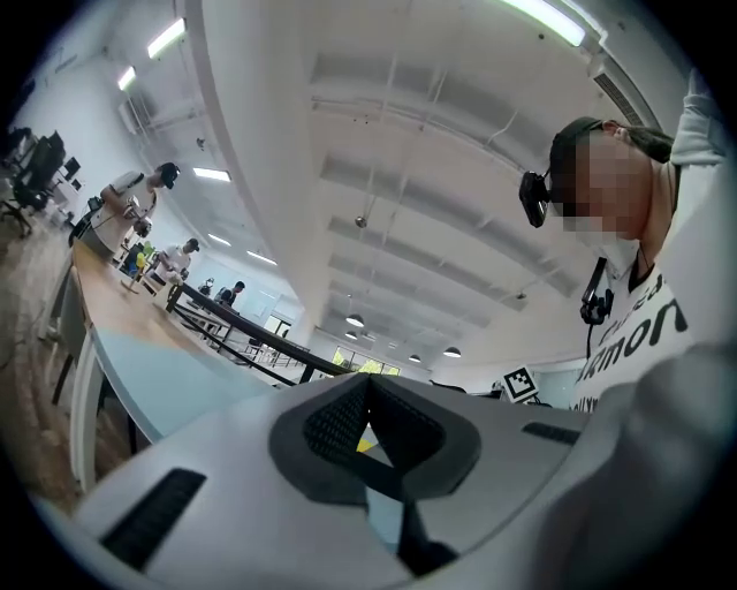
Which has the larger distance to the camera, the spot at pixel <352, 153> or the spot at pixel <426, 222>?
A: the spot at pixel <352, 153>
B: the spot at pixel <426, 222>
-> B: the spot at pixel <426, 222>
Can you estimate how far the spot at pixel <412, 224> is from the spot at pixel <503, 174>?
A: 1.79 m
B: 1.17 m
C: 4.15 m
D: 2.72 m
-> A: 1.79 m
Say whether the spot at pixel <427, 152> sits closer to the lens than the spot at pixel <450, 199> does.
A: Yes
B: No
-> A: Yes
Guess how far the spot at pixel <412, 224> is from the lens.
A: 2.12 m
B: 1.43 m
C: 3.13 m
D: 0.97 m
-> C: 3.13 m
